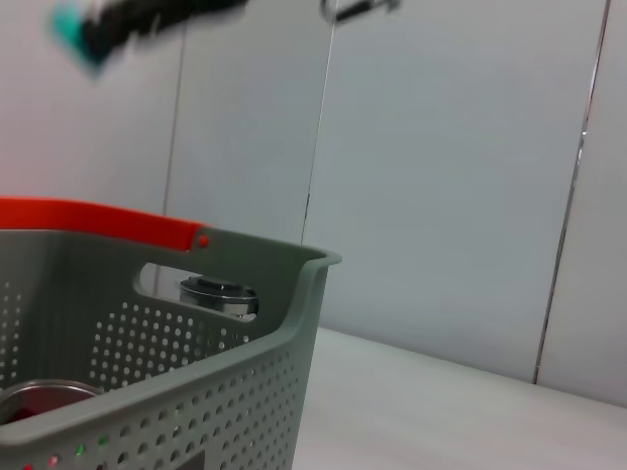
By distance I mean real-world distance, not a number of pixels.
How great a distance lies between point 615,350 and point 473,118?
36.6 cm

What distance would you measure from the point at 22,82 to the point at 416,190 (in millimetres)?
596

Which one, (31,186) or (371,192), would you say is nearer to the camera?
(31,186)

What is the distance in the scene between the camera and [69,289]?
483 millimetres

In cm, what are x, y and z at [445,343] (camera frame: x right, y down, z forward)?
(19.5, 16.0, 91.6)

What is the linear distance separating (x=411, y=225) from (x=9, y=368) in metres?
0.613

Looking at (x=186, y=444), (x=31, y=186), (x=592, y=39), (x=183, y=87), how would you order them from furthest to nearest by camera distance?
(x=592, y=39), (x=183, y=87), (x=31, y=186), (x=186, y=444)

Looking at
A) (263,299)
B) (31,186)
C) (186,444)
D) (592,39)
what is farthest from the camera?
(592,39)

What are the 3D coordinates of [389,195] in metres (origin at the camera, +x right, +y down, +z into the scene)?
(0.117, -0.061, 0.949)

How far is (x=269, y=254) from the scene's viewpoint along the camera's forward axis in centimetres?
42.8

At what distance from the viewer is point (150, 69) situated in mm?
604

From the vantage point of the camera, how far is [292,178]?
945 millimetres

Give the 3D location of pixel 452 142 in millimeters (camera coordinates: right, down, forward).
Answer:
(203, -136, 905)

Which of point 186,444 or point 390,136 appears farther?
point 390,136

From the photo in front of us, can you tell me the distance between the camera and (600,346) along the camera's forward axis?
2.710 feet

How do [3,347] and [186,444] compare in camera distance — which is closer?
[186,444]

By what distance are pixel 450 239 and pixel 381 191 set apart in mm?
130

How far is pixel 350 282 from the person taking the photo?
0.980 m

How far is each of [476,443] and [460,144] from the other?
44.2 cm

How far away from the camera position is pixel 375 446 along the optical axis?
1.900 ft

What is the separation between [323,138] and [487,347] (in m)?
0.406

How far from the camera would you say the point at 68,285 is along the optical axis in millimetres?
483

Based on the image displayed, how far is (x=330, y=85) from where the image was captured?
98.7cm
